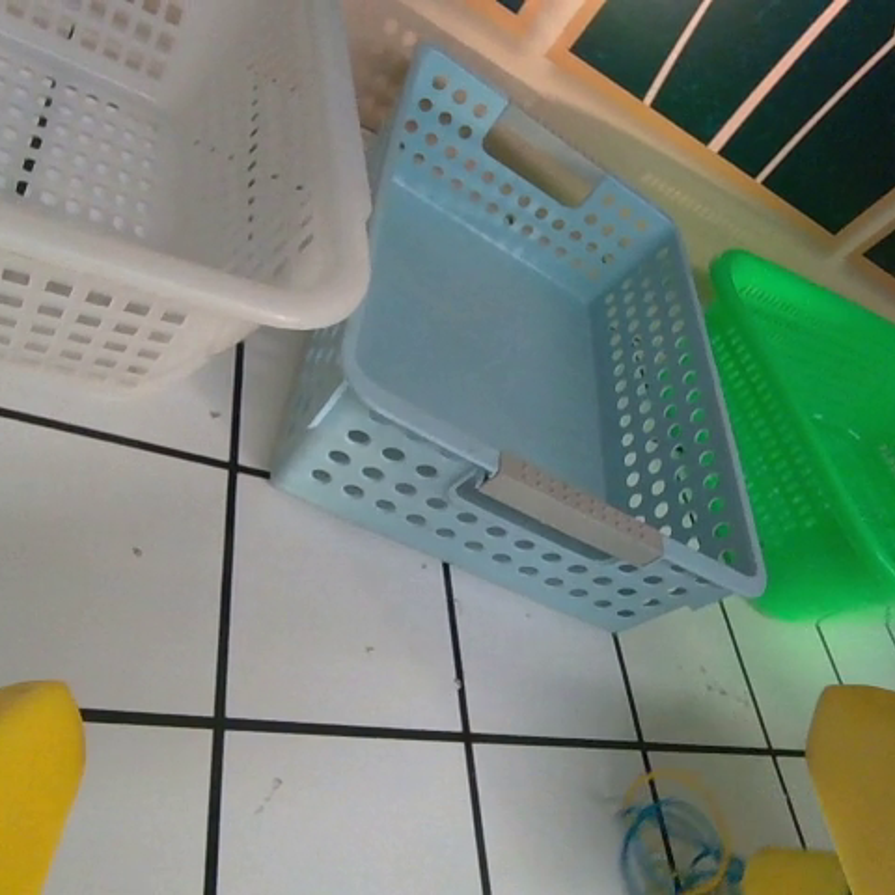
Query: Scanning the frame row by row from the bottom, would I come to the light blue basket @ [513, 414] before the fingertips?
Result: No.
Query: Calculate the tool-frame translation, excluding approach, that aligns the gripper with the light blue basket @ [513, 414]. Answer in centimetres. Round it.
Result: 4 centimetres to the right, then 9 centimetres down.
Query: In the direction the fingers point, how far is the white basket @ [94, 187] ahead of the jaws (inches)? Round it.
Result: 11 inches.
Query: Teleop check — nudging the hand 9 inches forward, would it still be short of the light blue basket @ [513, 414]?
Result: Yes.
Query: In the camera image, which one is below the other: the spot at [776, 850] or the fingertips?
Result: The spot at [776, 850].
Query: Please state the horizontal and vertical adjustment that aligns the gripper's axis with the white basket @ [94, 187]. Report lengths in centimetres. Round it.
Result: 15 centimetres to the left, then 3 centimetres up.
